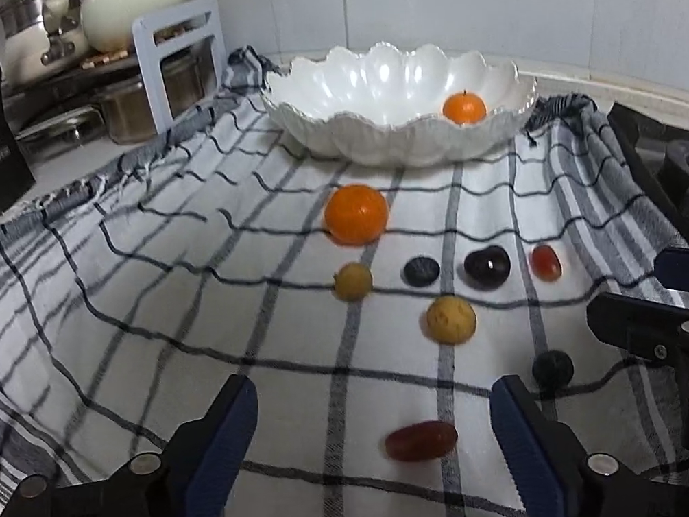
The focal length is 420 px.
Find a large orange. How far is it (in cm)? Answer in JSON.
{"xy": [355, 214], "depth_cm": 27.9}
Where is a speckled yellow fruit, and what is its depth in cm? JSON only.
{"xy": [450, 320], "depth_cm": 21.6}
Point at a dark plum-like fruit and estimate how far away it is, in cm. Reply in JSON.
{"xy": [487, 265], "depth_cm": 24.7}
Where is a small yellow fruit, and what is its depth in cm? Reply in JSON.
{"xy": [353, 282], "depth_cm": 24.9}
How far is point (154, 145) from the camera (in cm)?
42.1
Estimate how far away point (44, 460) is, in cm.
15.8
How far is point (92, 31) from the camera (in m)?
0.39
